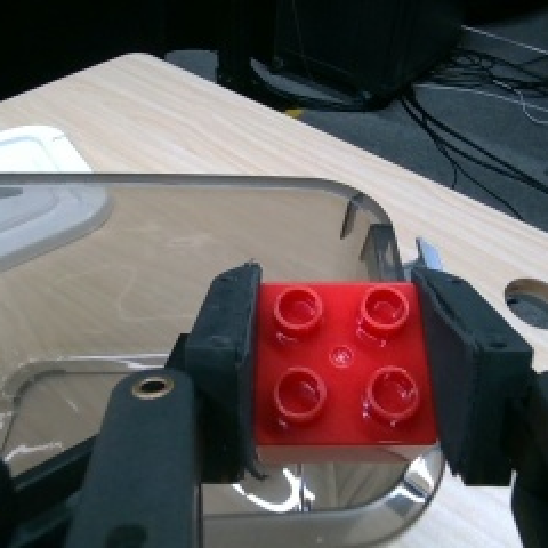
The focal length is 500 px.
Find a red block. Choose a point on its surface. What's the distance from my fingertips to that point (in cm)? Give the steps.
Where the fingertips would meet: pixel (332, 311), depth ≈ 11.2 cm
Red block: pixel (343, 393), depth ≈ 9.2 cm
Forward = object depth − fingertip depth = 9.2 − 11.2 = -2.0 cm
Right of the fingertips ≈ 0.0 cm
Down from the fingertips ≈ 1.4 cm
Straight-line distance = √(forward² + right² + down²) = √((-2.0)² + 0.0² + 1.4²) = 2.4 cm
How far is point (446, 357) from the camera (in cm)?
8.4
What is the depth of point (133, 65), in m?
0.600
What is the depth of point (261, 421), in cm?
9.0
